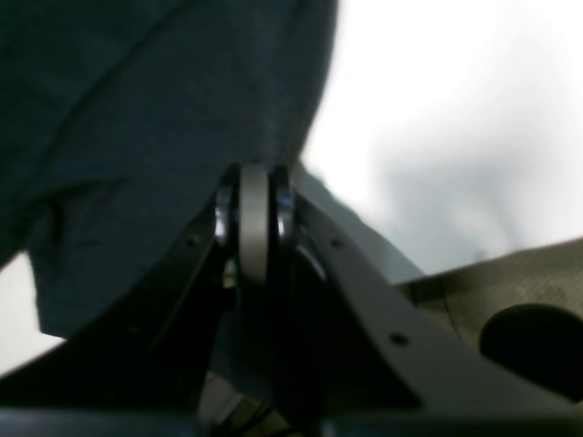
[request] Depth of pixel (447,142) from the viewer?
1. 0.259 m
2. 0.164 m
3. 0.104 m
[reply] 3.
[request] From where this photo was taken, how far away is pixel (421,99)?
1. 0.064 m
2. 0.104 m
[reply] 2.
[request] Not the pixel distance, the real one: how far is pixel (421,99) from pixel (337,94)?
1. 0.057 m
2. 0.026 m
[reply] 2.
[request] Pixel (250,261) further away than pixel (205,131)?
1. No
2. Yes
[reply] 1.
